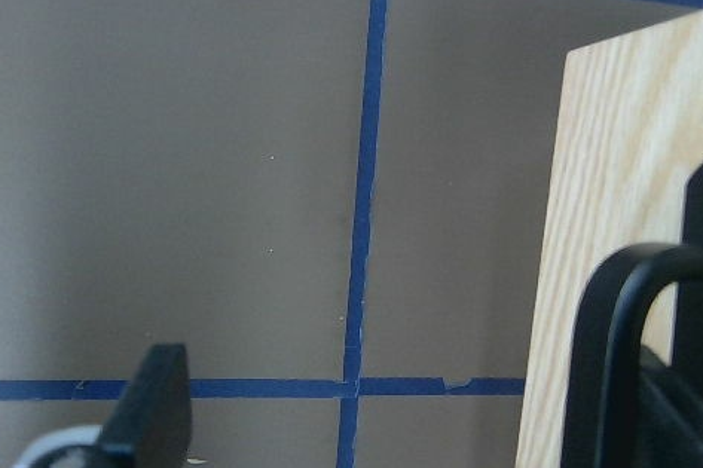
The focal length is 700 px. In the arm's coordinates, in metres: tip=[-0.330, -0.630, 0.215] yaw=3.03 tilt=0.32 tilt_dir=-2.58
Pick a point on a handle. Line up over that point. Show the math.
Handle: at (616, 363)
Where the gripper would land: (273, 267)
Error right in the image ~ 0.034 m
Error up in the image ~ 0.006 m (as if seen from straight overhead; perspective puts the point's pixel below the landing spot)
Image right, in the arm's axes = (cos(yaw), sin(yaw)) = (cos(3.03), sin(3.03)) = (-0.994, 0.111)
Image up, in the arm's axes = (-sin(yaw), cos(yaw)) = (-0.111, -0.994)
Move = error right * image right + error up * image up = 0.034 * (-0.994, 0.111) + 0.006 * (-0.111, -0.994) = (-0.034, -0.002) m
Goal = tip + move = (-0.330, -0.630) + (-0.034, -0.002) = (-0.364, -0.632) m
Length of the move = sqrt((-0.034)**2 + (-0.002)**2) = 0.034 m
Already lined up (within 0.02 m)? 0.034 >= 0.02, so no
